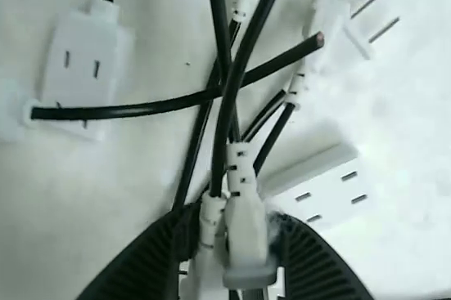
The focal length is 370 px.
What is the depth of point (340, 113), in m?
0.173
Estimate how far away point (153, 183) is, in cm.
18.6
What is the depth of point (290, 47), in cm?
16.1
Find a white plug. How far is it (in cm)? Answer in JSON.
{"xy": [4, 104], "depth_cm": 17.3}
